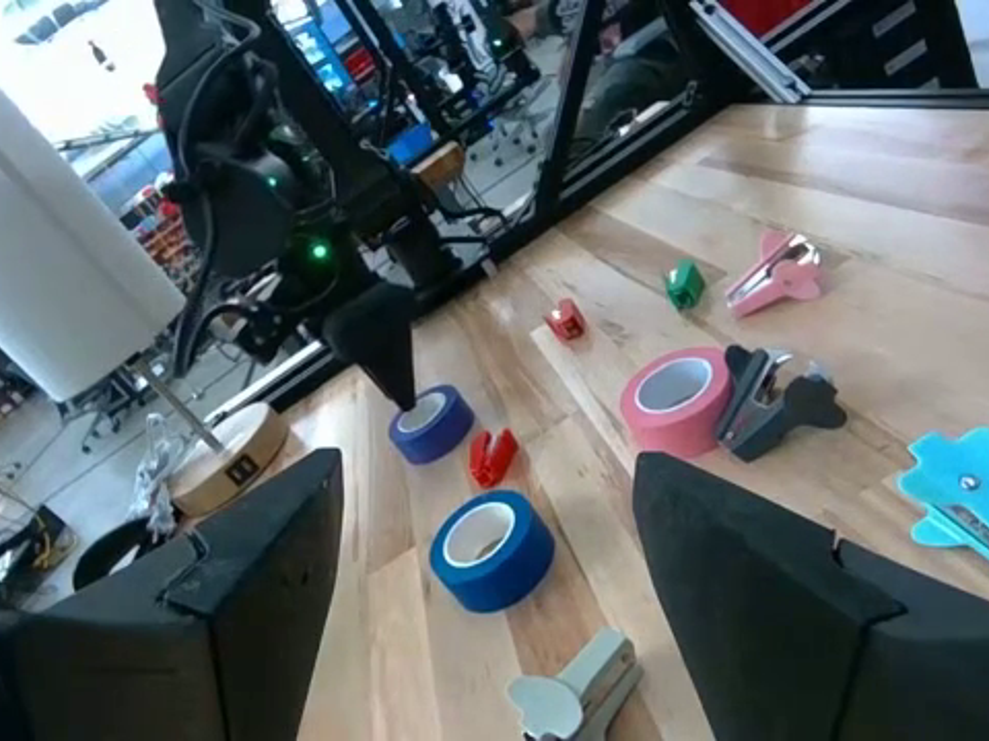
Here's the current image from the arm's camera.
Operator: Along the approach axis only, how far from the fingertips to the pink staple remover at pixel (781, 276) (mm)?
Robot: 282
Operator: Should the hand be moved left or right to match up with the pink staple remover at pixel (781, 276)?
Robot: right
